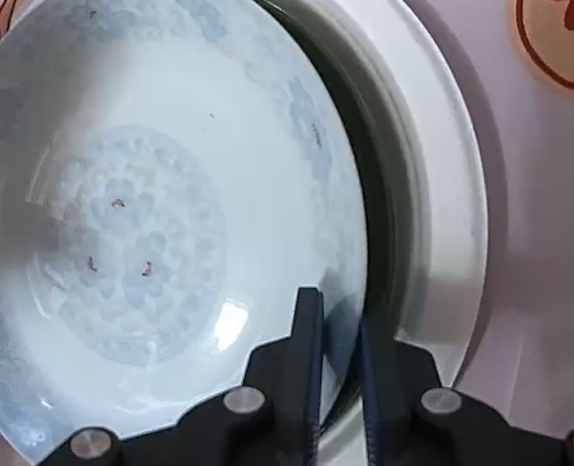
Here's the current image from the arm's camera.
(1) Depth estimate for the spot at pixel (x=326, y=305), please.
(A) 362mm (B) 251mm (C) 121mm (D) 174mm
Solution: (C)
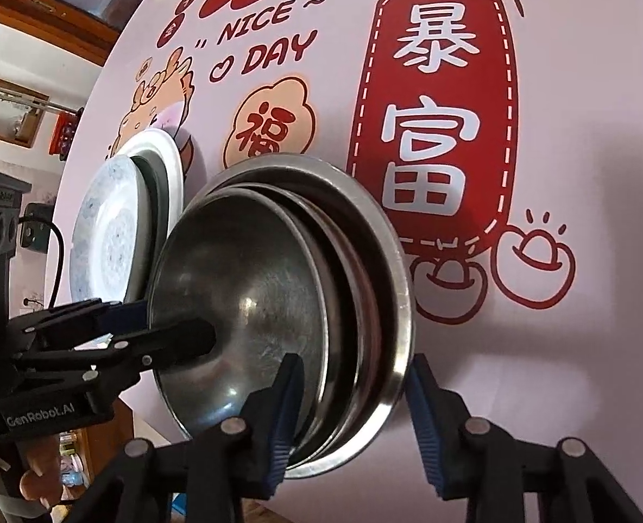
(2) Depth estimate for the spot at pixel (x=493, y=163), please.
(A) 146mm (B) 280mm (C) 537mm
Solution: (A)
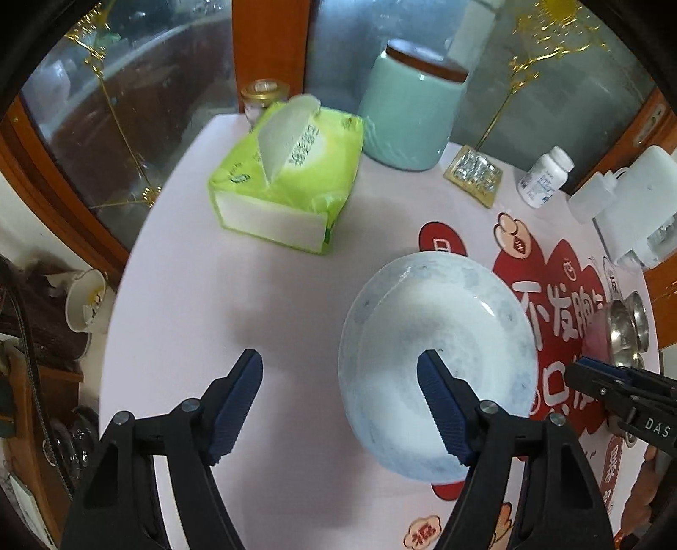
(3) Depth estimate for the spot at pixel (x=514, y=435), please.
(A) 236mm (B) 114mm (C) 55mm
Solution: (C)
